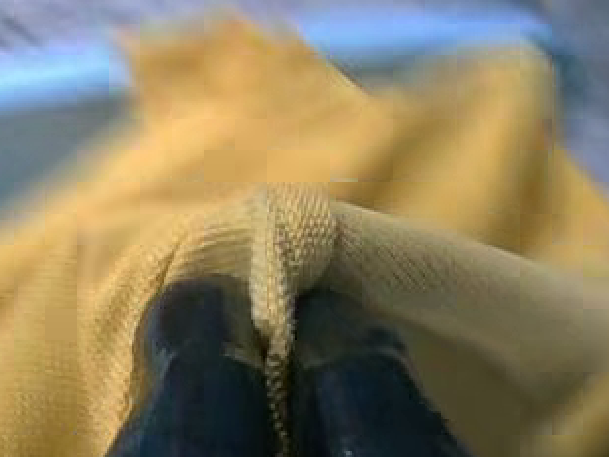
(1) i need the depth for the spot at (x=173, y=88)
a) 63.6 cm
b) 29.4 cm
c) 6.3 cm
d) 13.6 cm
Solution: b)
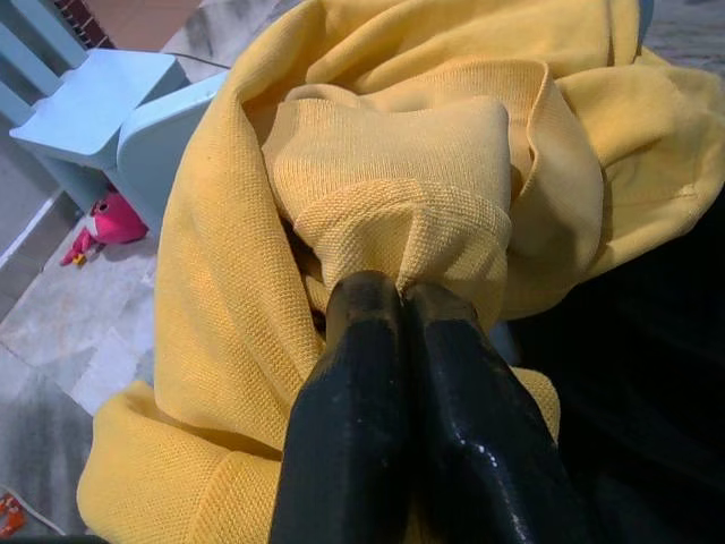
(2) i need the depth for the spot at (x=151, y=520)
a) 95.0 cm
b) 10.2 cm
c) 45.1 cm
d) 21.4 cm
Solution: b)
